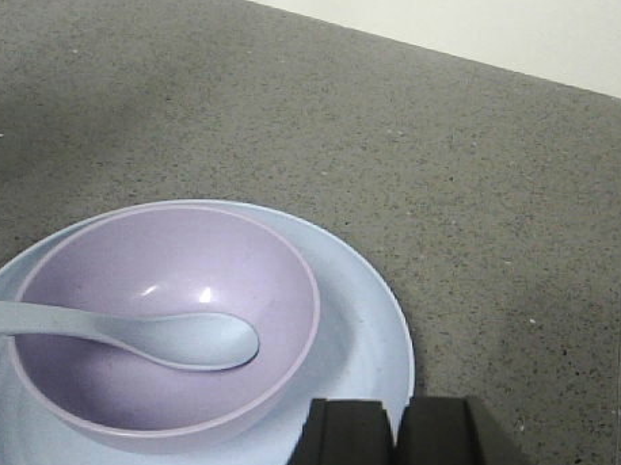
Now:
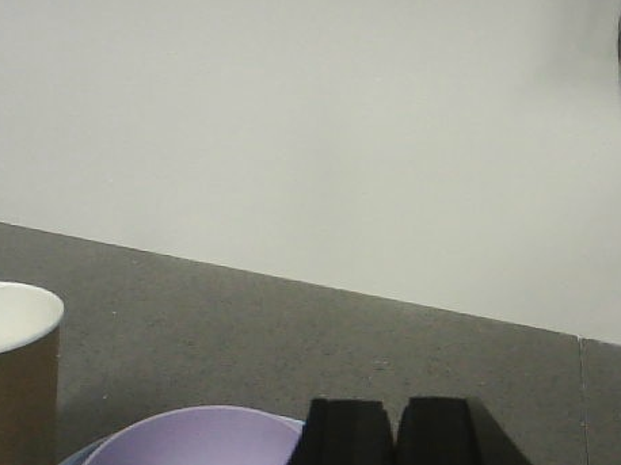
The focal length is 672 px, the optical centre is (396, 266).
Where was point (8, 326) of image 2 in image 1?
out of view
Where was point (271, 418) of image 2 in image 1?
[257, 224]
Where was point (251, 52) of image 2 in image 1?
out of view
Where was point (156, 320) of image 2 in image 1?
[126, 64]
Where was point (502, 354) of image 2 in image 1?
[538, 124]
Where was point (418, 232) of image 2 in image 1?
out of view
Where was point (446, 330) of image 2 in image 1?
[475, 89]
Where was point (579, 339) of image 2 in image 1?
out of view
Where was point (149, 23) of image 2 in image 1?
out of view
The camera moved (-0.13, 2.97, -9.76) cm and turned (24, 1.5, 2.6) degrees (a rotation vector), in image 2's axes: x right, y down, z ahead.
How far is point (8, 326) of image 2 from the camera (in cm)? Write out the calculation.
In image 1: out of view, so can't triangulate
Estimated depth ≈ 40.9 cm
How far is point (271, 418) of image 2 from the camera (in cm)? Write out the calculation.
In image 1: (257, 224)
Lens distortion: small
Corrected for the turn = (257, 224) rotated by (-24, -1.5, -2.6) degrees = (233, 524)
Disparity in y = 524 - 418 = 106 px
Pixels from centre = 524 - 266 = 258 px
Depth = (focal length · move down - pixels from centre · move ahead) / disparity = (672 · 2.97 - 258 · (-9.76)) / 106 = (1995.84 - (-2518.08)) / 106 = 4513.92 / 106 = 42.6 cm
